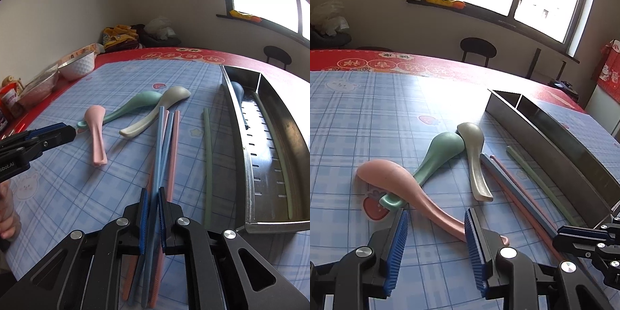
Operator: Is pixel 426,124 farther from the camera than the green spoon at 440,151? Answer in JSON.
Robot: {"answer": true}
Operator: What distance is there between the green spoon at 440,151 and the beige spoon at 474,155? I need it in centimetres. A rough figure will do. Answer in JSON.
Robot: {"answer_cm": 4}
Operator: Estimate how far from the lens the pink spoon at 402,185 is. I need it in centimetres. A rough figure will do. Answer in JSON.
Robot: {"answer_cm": 16}
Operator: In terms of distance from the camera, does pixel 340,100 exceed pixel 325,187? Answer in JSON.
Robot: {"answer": true}
